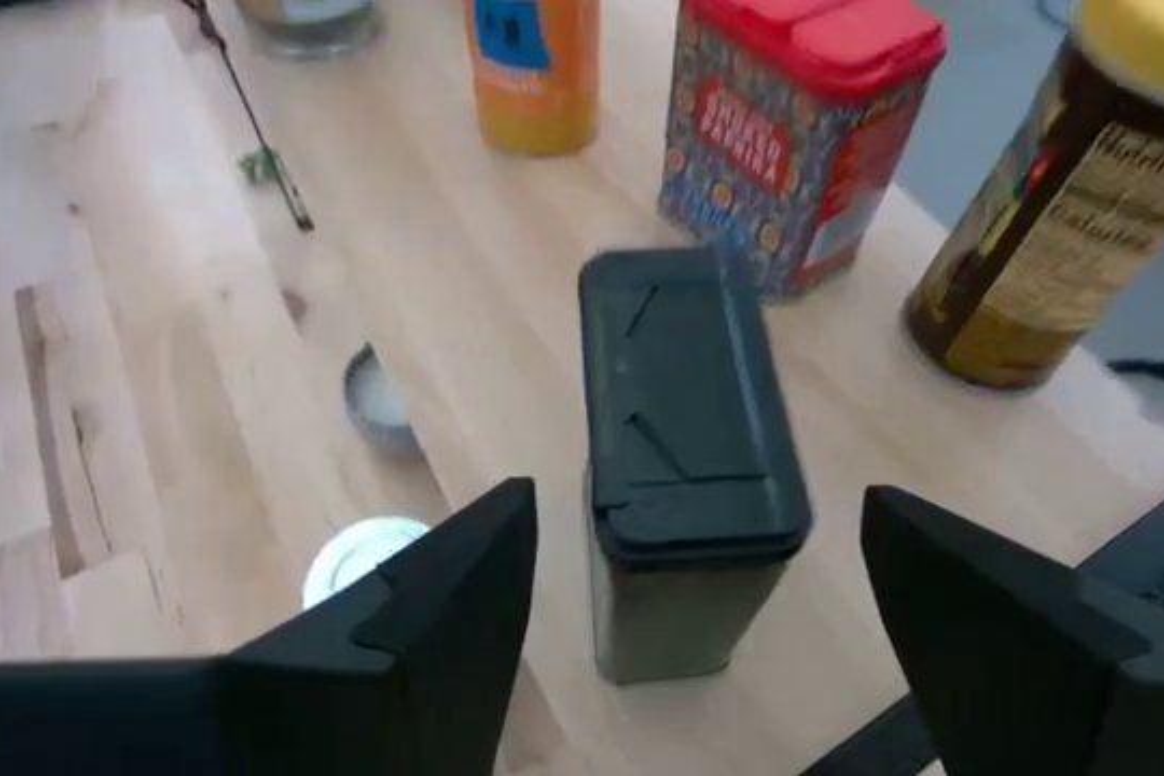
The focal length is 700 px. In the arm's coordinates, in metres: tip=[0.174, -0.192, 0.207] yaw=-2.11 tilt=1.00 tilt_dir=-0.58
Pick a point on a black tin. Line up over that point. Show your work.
Black tin: at (686, 451)
Where the gripper would land: (704, 510)
Gap right in the picture ≈ -0.004 m
Gap up in the picture ≈ 0.003 m
Picture right, in the arm's axes = (cos(yaw), sin(yaw)) = (cos(-2.11), sin(-2.11)) = (-0.513, -0.858)
Picture up, in the arm's axes = (-sin(yaw), cos(yaw)) = (0.858, -0.513)
Move = gap right × picture right + gap up × picture up = -0.004 × (-0.513, -0.858) + 0.003 × (0.858, -0.513) = (0.005, 0.002) m
Target = tip + move = (0.174, -0.192) + (0.005, 0.002) = (0.179, -0.190) m
Length of the move = √(0.005² + 0.002²) = 0.005 m
Lined up before moving (within 0.02 m)? 0.005 < 0.02, so yes
